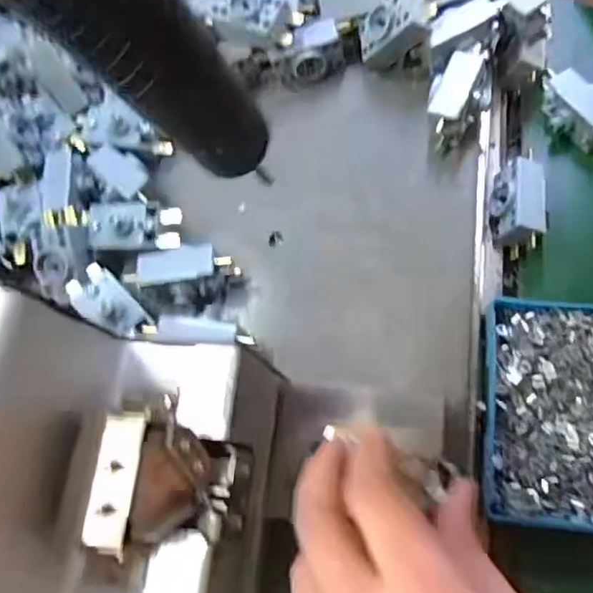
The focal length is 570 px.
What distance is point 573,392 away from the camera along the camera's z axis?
0.295m

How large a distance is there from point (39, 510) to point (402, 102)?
0.973ft

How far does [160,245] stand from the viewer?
0.355 meters

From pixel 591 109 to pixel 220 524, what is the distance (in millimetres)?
312

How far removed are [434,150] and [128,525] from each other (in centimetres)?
26.1

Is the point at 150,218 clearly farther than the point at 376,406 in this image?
Yes

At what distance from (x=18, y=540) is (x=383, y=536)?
13.6 centimetres

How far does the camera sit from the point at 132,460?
215 mm

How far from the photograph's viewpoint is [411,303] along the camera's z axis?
32.0 centimetres

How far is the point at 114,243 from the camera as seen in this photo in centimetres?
35.5

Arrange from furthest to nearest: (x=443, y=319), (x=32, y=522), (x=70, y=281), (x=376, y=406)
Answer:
(x=70, y=281) > (x=443, y=319) > (x=376, y=406) > (x=32, y=522)

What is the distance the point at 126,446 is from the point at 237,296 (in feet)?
0.483

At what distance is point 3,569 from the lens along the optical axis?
21.2 cm

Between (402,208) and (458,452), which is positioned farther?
(402,208)

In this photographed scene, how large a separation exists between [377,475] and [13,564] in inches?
5.38

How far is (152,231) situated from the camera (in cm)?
35.2

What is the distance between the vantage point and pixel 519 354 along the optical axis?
0.302 metres

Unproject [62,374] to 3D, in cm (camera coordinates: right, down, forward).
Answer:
(-9.3, 3.1, 23.5)

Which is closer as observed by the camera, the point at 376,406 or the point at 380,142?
the point at 376,406

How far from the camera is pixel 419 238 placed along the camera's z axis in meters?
0.330

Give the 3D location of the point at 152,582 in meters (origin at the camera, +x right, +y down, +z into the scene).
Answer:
(-0.053, 0.106, 0.218)

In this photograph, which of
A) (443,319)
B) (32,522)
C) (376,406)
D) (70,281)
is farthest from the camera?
(70,281)

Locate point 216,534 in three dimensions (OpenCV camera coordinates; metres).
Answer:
(-0.030, 0.092, 0.225)
